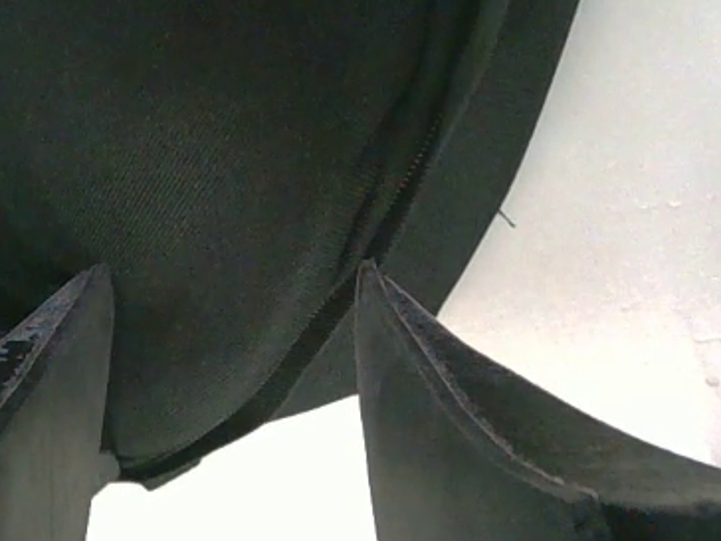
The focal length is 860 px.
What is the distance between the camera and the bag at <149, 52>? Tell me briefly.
The distance from the camera to the bag at <149, 52> is 7.4 in.
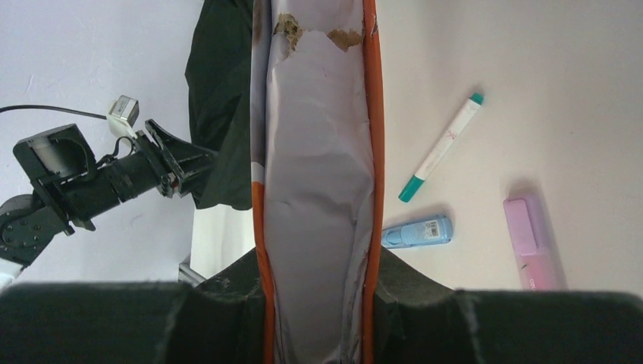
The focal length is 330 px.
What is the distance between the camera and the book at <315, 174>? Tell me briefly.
The distance from the camera to the book at <315, 174> is 3.0 in.
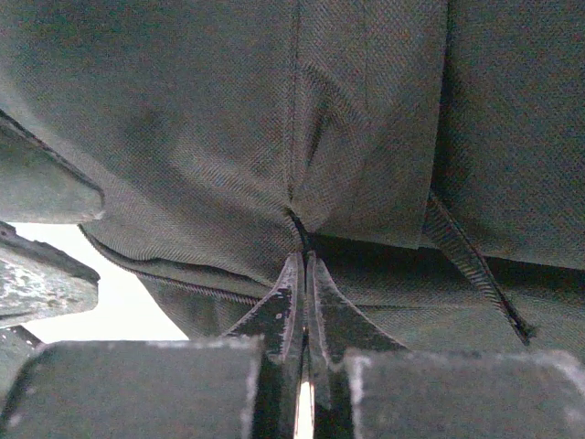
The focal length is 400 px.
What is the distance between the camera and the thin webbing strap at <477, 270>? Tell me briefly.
The distance from the camera to the thin webbing strap at <477, 270> is 4.4 in.
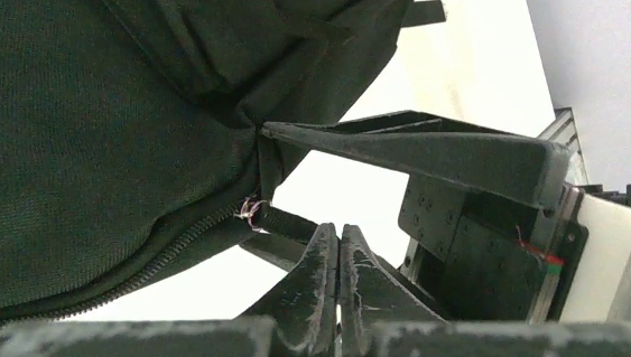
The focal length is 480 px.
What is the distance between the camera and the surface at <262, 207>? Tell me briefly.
The distance from the camera to the surface at <262, 207> is 9.3 in.
